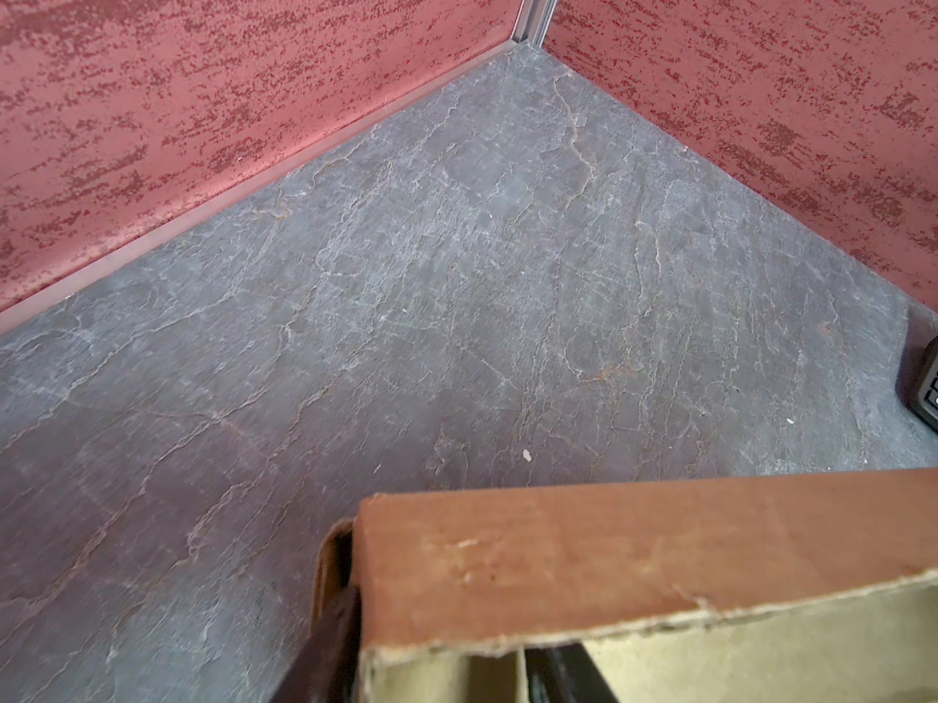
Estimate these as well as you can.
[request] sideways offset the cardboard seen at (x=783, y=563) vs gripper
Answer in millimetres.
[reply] 75 millimetres right
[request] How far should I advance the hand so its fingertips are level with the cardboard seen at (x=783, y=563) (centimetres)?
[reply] 0.6 centimetres
